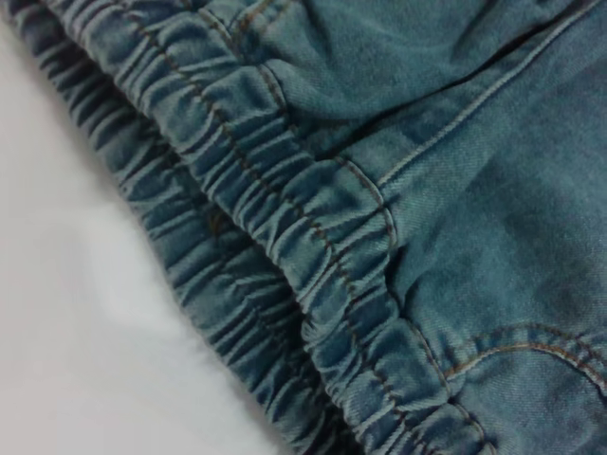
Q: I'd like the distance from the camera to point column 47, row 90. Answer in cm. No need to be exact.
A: about 19 cm
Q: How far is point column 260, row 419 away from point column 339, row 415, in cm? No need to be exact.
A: about 3 cm
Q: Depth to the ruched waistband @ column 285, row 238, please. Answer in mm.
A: about 185 mm
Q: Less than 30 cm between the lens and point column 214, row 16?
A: yes
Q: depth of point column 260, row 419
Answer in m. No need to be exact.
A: about 0.19 m
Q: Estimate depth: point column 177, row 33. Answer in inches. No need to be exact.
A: about 8 in
